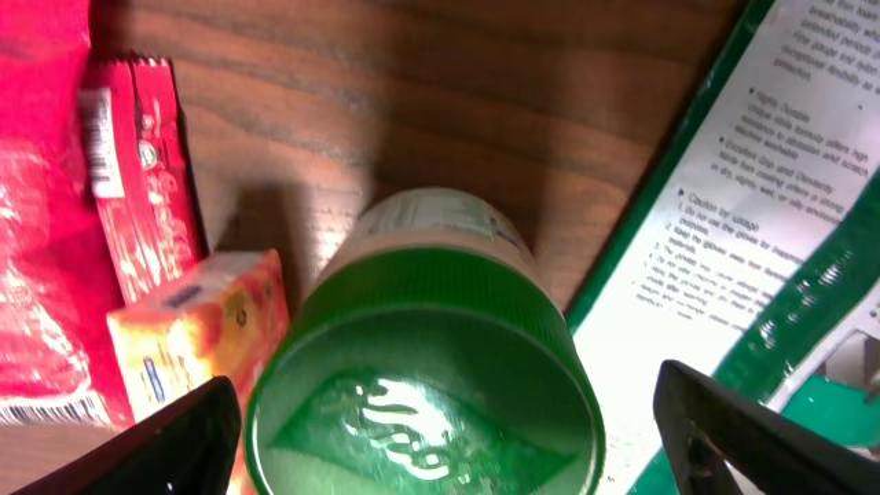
* **the pouch at (743, 206) forward distance from tips along the tool axis:** 2 inches
* **fingertips → the green-lidded jar at (428, 359):** 1 inch
* **wrist-cam fingertip alignment to the pouch at (743, 206):** Right by 4 inches and up by 1 inch
* **the orange box at (194, 323) L/R of the gripper:** Left
